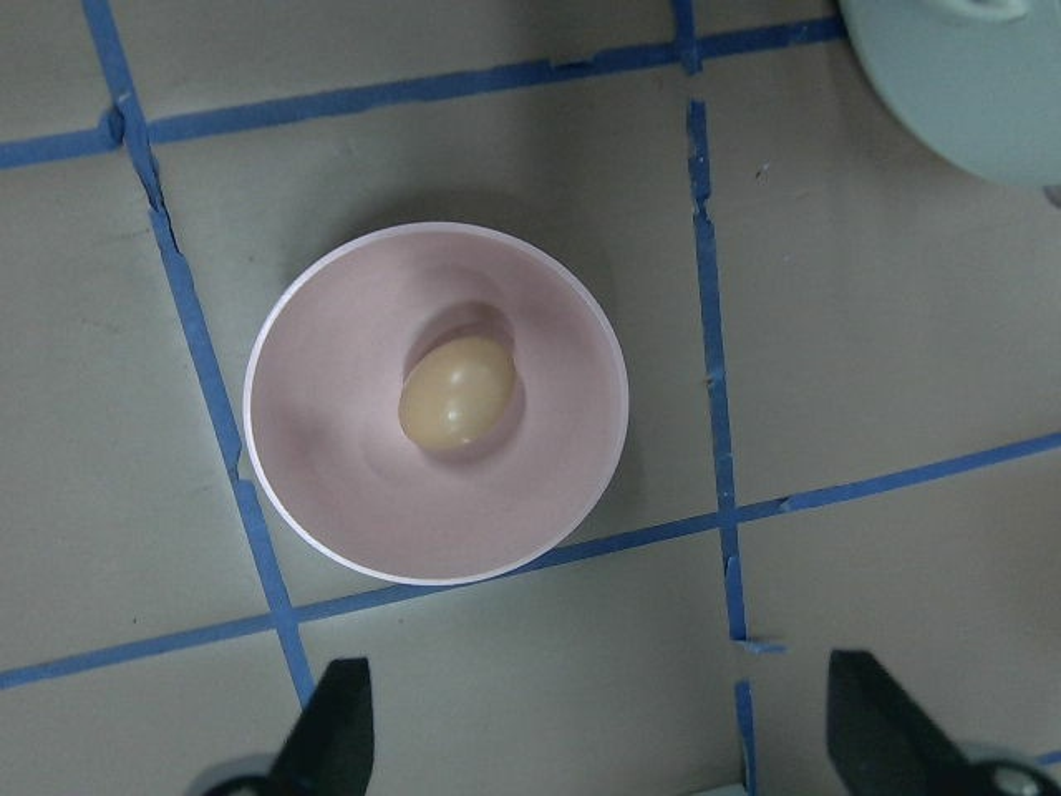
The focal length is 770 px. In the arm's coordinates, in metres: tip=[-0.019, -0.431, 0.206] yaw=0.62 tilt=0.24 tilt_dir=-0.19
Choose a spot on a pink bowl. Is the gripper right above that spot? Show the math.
Pink bowl: pixel (406, 514)
Where the gripper would land: (495, 415)
Offset right in the image ≈ -0.041 m
Offset up in the image ≈ -0.048 m
Image right, in the arm's axes = (cos(yaw), sin(yaw)) = (cos(0.62), sin(0.62)) = (0.814, 0.581)
Image up, in the arm's axes = (-sin(yaw), cos(yaw)) = (-0.581, 0.814)
Move = offset right × image right + offset up × image up = -0.041 × (0.814, 0.581) + (-0.048) × (-0.581, 0.814) = (-0.005, -0.063) m
Goal = tip + move = (-0.019, -0.431) + (-0.005, -0.063) = (-0.024, -0.494) m
Distance to move = √((-0.005)² + (-0.063)²) = 0.063 m
Lined up (within 0.02 m)? 0.063 ≥ 0.02, so no
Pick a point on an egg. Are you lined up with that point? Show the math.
Egg: pixel (458, 388)
Where the gripper would land: (495, 415)
Offset right in the image ≈ -0.015 m
Offset up in the image ≈ 0.015 m
Image right, in the arm's axes = (cos(yaw), sin(yaw)) = (cos(0.62), sin(0.62)) = (0.814, 0.581)
Image up, in the arm's axes = (-sin(yaw), cos(yaw)) = (-0.581, 0.814)
Move = offset right × image right + offset up × image up = -0.015 × (0.814, 0.581) + 0.015 × (-0.581, 0.814) = (-0.021, 0.003) m
Goal = tip + move = (-0.019, -0.431) + (-0.021, 0.003) = (-0.040, -0.428) m
Distance to move = √((-0.021)² + 0.003²) = 0.021 m
Lined up (within 0.02 m)? 0.021 ≥ 0.02, so no
